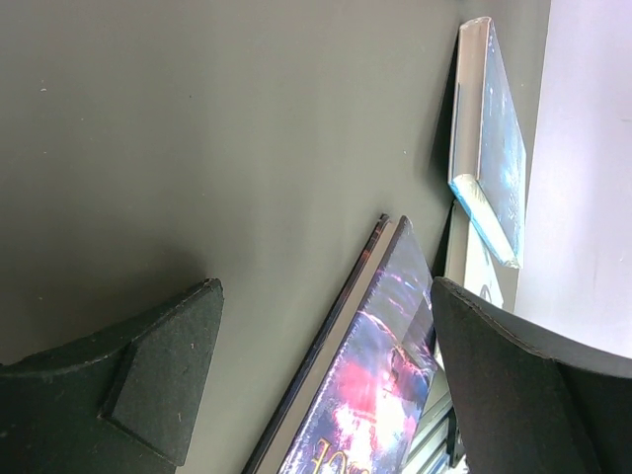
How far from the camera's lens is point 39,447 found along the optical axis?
0.06 m

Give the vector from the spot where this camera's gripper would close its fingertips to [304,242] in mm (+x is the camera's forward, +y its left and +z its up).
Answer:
(40, 9, 17)

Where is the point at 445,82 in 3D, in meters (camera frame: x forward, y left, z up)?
(0.305, -0.099, 0.124)

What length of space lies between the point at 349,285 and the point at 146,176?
0.13 meters

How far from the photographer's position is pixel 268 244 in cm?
17.0

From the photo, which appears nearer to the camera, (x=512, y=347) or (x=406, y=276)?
(x=512, y=347)

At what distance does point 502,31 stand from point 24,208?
475 mm

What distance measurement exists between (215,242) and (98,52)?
71 mm

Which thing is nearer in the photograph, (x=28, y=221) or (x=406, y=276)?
(x=28, y=221)

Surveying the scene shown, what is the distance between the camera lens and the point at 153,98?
0.12m

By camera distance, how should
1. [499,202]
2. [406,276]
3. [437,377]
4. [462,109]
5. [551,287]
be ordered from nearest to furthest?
[406,276] → [462,109] → [499,202] → [437,377] → [551,287]

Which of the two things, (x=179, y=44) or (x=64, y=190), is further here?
(x=179, y=44)

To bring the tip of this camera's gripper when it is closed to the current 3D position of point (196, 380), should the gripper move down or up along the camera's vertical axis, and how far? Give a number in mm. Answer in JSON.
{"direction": "down", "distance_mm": 27}

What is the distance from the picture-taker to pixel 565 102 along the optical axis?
2.237ft

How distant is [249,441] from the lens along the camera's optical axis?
175mm

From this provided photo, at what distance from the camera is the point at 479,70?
29.4 cm

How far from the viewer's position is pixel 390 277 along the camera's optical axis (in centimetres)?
23.3

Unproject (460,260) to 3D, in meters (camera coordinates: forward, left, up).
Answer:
(0.332, -0.120, -0.019)

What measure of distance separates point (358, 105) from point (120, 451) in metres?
0.19

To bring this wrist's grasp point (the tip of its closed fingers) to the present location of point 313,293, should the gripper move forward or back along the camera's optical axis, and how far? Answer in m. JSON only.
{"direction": "forward", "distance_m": 0.052}

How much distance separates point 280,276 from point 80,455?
114mm

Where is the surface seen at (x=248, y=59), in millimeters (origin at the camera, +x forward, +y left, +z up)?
(148, 28, 69)

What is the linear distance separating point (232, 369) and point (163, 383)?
0.07m

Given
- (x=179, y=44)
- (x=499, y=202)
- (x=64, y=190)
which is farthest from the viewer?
(x=499, y=202)

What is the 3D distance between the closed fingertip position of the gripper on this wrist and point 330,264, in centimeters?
6.0

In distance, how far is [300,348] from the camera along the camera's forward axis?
0.650 ft

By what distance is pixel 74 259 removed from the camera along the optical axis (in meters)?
0.11
